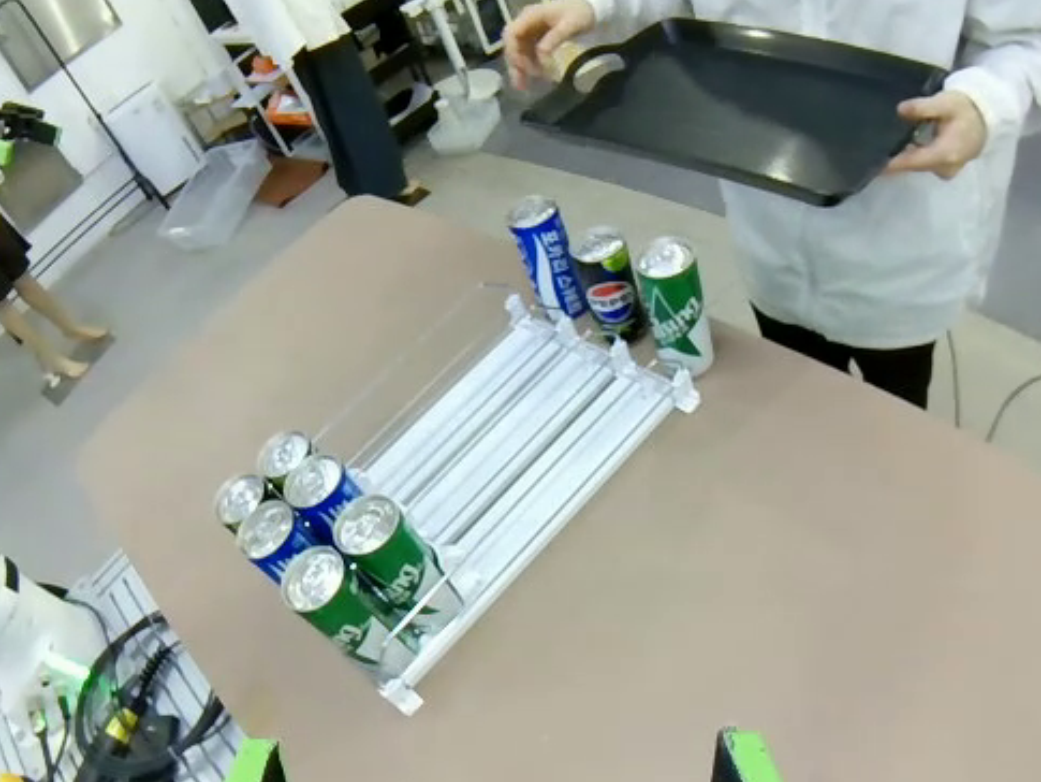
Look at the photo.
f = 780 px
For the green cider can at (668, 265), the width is 49 mm.
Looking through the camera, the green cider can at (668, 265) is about 620 mm away.
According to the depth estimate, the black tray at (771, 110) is 562 mm from the camera.
